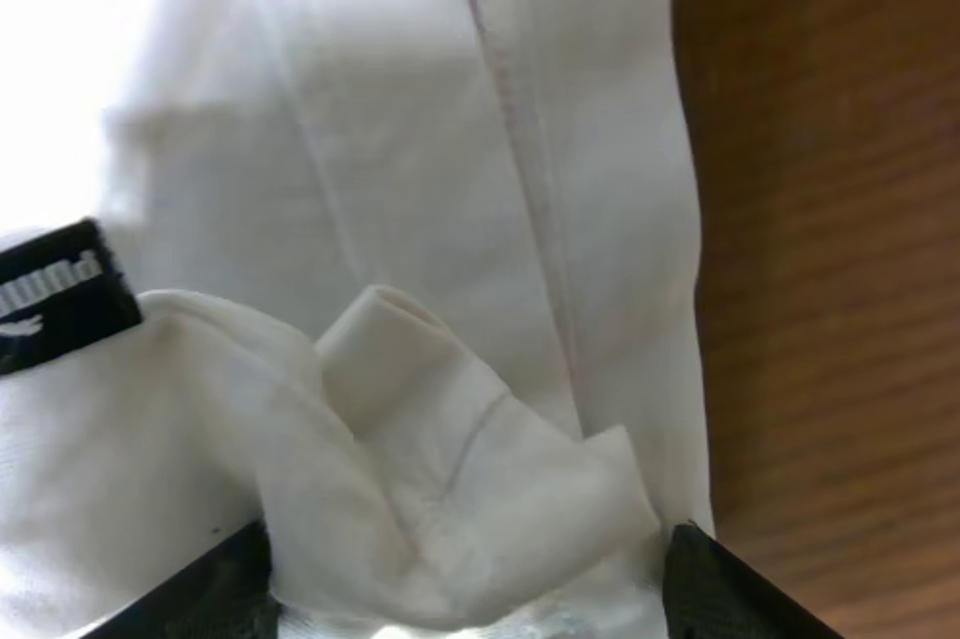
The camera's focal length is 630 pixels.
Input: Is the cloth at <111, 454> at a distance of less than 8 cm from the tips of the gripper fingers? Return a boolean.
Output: true
